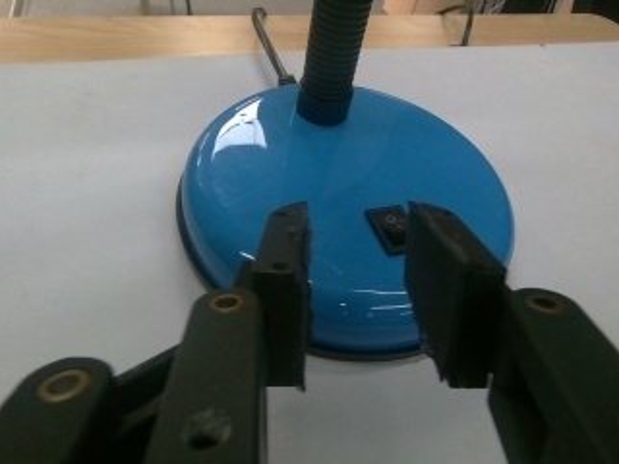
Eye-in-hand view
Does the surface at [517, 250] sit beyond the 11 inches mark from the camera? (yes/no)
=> No.
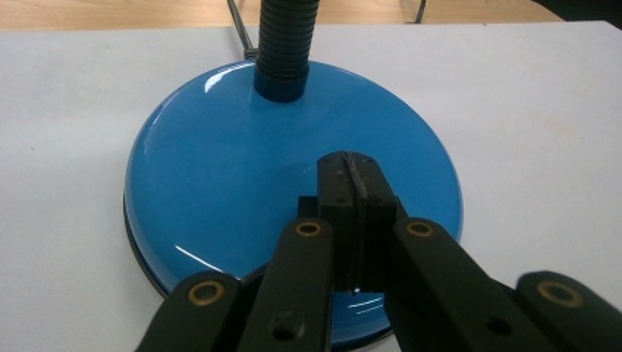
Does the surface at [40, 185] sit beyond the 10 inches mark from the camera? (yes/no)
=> No.
